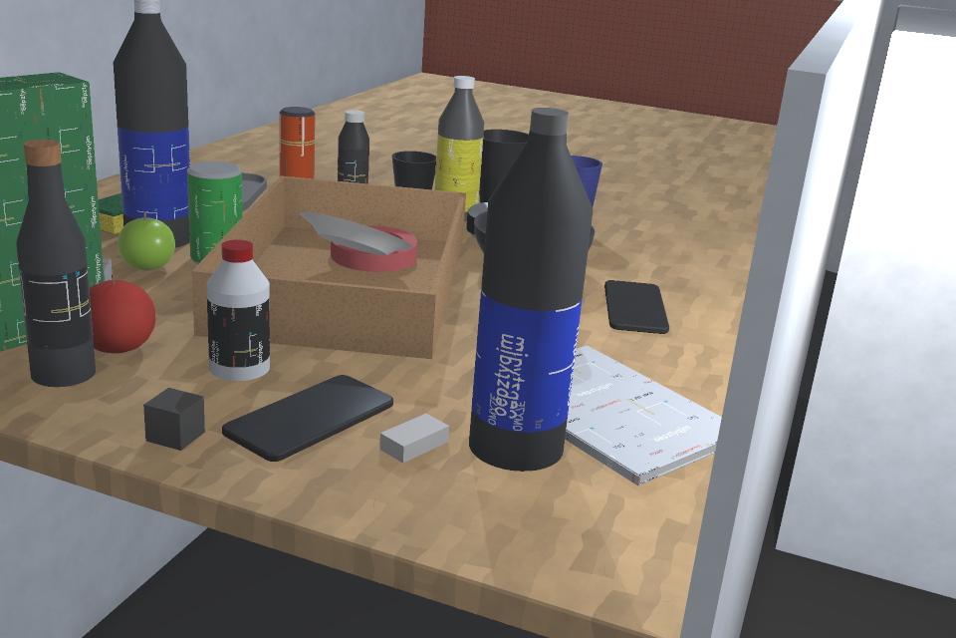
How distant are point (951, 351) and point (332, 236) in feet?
4.161

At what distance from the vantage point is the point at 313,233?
144.8 centimetres

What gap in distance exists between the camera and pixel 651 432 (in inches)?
38.62

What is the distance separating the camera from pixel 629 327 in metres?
1.221

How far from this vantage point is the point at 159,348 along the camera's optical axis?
109.0 cm

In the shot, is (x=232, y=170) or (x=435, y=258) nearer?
(x=232, y=170)

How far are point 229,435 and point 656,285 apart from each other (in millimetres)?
635

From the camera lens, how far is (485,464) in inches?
36.45

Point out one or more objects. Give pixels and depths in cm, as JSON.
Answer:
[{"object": "cube", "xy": [174, 419], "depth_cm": 89.8}, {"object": "phone", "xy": [307, 418], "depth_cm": 96.1}]

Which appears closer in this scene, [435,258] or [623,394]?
[623,394]

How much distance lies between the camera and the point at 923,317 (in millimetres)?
1932

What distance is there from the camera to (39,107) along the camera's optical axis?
1006 mm

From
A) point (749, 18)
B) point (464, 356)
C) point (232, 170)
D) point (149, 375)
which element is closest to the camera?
point (149, 375)

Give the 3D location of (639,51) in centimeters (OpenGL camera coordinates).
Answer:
(38.0, 62.8, -243.1)

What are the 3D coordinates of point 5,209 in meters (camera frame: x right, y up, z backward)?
(-0.462, 0.107, -1.013)

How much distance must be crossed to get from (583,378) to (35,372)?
541mm

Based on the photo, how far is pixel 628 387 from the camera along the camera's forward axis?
106.4cm

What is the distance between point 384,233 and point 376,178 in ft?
1.723
